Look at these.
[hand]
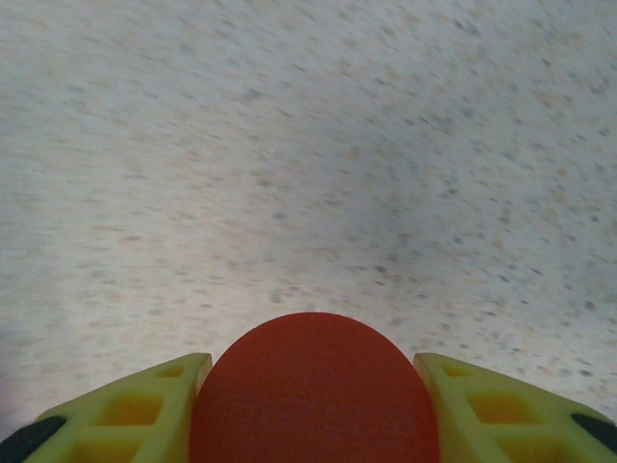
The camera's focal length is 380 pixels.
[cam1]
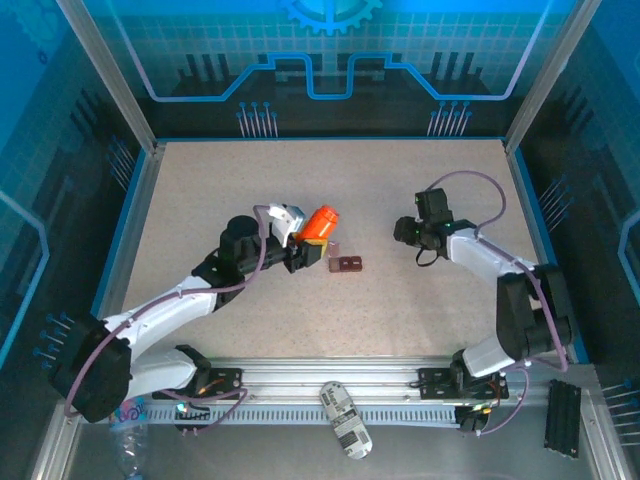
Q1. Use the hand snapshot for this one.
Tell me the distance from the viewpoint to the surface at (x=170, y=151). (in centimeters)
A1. 19.0

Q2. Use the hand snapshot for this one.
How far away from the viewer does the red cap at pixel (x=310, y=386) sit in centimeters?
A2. 7.6

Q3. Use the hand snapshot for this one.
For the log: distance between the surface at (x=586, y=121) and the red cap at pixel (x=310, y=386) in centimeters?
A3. 14.8

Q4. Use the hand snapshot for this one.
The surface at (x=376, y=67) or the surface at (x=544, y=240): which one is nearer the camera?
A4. surface at (x=544, y=240)

